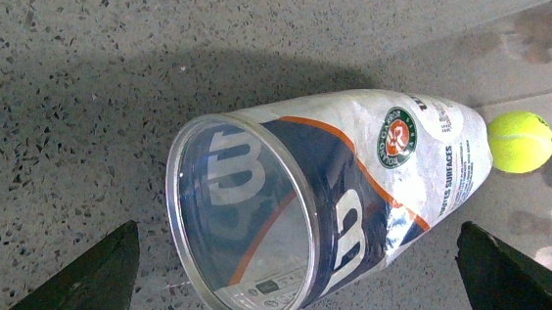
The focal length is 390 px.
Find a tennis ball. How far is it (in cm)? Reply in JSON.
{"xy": [521, 141], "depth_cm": 39.6}
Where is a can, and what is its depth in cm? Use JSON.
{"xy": [319, 198], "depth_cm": 11.9}
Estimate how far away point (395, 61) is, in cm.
31.9
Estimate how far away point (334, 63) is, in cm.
25.6
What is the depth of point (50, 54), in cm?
13.6
